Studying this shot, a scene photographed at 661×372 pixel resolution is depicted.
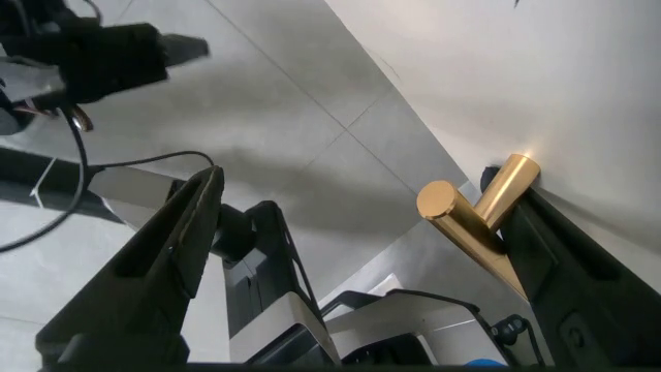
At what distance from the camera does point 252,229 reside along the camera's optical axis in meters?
0.536

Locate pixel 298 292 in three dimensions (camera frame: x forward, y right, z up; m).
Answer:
(0.447, -0.041, -0.145)

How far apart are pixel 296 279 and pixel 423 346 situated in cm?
24.4

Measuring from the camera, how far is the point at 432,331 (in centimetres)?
54.1

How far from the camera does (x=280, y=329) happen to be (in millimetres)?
417

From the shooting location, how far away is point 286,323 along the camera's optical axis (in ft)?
1.362

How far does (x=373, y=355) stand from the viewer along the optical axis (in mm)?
586

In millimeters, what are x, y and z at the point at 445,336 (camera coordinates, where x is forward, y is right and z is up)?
(522, 181, -238)

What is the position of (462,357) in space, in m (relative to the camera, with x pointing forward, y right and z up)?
(0.495, 0.197, -0.257)

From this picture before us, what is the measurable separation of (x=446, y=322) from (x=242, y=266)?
1.107 feet

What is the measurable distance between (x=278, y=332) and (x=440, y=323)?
0.902 ft

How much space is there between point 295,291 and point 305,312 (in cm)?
3.2

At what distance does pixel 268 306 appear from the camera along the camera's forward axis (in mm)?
454

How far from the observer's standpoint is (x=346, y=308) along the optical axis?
690 mm

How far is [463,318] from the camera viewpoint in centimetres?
52.2

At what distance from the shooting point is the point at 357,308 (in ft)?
2.194
